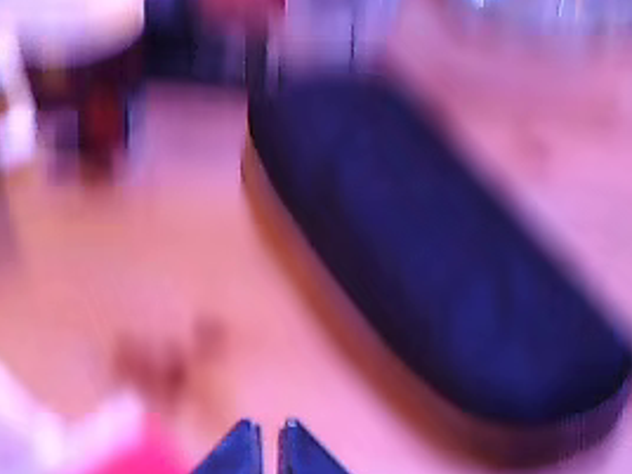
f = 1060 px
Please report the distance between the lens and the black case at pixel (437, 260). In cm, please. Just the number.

40.8

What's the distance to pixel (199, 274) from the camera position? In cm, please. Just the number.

46.6

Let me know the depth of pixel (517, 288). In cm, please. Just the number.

39.2

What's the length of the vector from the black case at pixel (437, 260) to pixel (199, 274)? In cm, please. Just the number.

11.4

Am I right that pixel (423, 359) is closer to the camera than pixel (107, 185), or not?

Yes.

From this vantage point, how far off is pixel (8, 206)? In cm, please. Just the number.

50.0

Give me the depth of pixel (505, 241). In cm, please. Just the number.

41.2

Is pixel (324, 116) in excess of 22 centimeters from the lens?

Yes.

